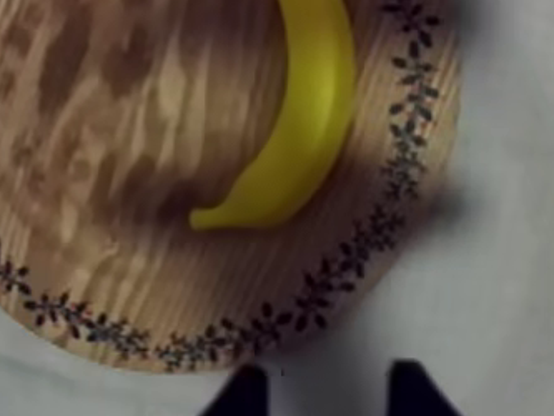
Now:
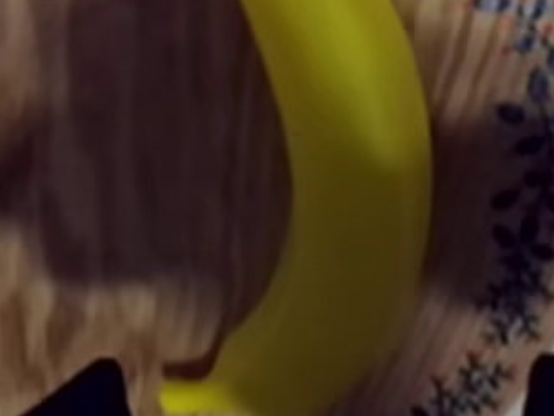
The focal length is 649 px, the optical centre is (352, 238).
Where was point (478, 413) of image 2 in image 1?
[382, 250]
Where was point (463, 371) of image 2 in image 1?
[372, 218]
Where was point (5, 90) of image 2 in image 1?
[144, 31]
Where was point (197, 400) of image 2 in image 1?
[212, 216]
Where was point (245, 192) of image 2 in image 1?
[262, 97]
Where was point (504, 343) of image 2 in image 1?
[398, 200]
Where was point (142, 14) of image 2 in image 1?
[225, 2]
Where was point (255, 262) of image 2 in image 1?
[261, 139]
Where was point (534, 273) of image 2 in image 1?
[413, 152]
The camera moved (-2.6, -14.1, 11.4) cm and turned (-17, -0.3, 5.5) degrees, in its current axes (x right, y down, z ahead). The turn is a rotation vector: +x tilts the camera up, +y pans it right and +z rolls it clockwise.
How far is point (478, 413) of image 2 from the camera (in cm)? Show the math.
Match in image 1: (382, 250)
Lens distortion: too large to triangulate
Depth ≈ 18.9 cm
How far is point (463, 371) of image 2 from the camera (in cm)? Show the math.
Match in image 1: (372, 218)
Lens distortion: small
Corrected for the turn = (372, 218) rotated by (17, 0.3, -5.5) degrees = (365, 16)
Shift in y = 16 − 371 = -355 px
Pixels from centre = 16 − 238 = -222 px
Depth = (focal length × move down − pixels from centre × move ahead) / shift = (649 × (-14.1) − (-222) × 11.4) / (-355) = (-9150.9 − (-2530.8)) / (-355) = -6620.1 / (-355) = 18.6 cm
